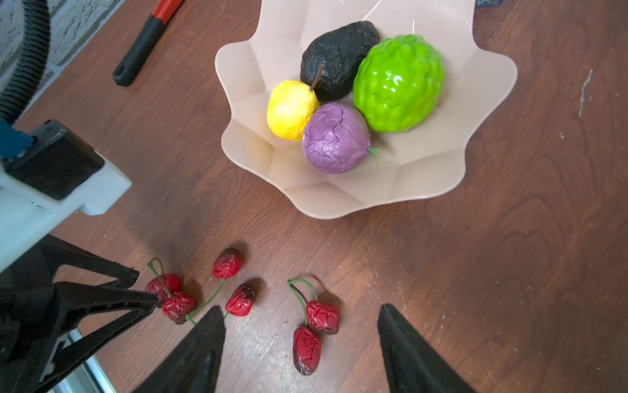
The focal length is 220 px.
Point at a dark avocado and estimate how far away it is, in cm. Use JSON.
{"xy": [339, 49], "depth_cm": 20.7}
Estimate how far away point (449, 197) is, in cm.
21.8
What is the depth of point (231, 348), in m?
0.22
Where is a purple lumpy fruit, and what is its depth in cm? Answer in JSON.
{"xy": [337, 140], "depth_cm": 17.8}
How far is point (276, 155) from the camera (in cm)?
22.6
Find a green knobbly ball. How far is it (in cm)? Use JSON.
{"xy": [397, 84], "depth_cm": 17.1}
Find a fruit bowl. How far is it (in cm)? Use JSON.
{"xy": [417, 169], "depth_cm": 18.6}
